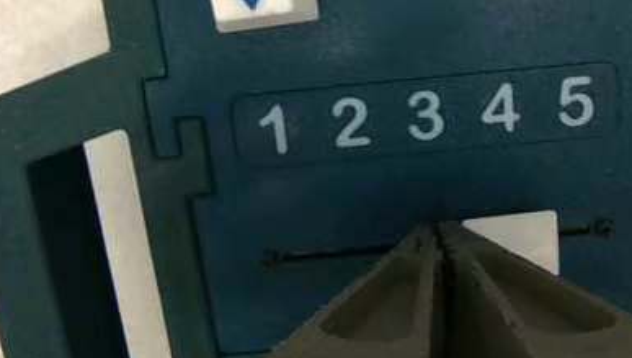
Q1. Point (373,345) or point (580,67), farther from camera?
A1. Point (580,67)

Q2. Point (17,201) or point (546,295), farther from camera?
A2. Point (17,201)

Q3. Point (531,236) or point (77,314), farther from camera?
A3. Point (77,314)

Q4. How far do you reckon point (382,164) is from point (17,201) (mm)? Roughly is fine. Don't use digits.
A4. Seventy-six millimetres

